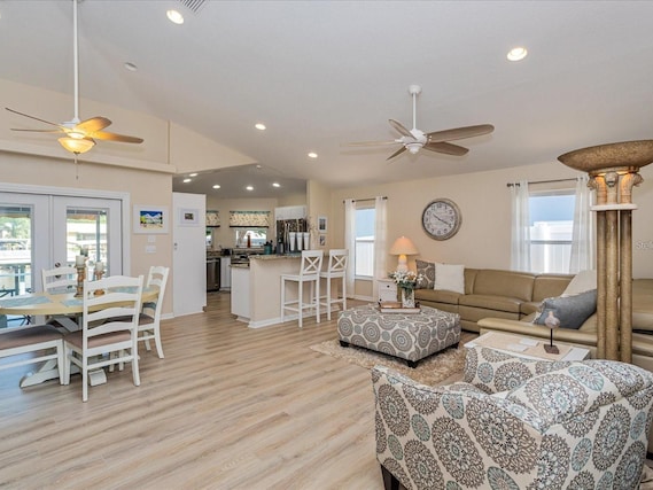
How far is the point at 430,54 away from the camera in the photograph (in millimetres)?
3194

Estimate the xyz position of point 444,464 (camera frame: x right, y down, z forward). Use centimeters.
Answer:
(48, 90, 144)

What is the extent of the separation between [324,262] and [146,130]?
3848mm

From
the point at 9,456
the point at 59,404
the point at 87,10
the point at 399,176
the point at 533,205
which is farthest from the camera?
the point at 399,176

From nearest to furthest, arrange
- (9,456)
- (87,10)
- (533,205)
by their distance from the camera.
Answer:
1. (9,456)
2. (87,10)
3. (533,205)

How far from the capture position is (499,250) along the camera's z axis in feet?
18.5

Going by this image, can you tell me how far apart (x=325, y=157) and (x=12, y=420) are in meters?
5.11

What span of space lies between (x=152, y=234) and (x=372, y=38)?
14.4ft

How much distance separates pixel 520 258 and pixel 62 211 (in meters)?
6.69

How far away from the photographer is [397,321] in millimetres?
3769

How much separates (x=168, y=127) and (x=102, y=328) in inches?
153

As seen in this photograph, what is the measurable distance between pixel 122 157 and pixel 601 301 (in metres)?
5.77

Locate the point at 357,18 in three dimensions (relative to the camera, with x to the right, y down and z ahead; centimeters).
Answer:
(25, -189, 290)

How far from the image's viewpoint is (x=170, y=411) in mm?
2626

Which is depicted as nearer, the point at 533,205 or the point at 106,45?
the point at 106,45

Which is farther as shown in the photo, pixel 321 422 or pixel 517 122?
pixel 517 122

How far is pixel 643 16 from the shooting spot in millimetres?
2603

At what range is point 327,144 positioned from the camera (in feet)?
18.0

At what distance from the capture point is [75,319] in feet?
11.5

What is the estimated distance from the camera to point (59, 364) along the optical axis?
9.96ft

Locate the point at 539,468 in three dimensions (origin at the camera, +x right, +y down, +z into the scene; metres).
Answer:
(0.70, 0.74, 1.17)

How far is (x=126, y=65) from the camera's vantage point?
4194 millimetres
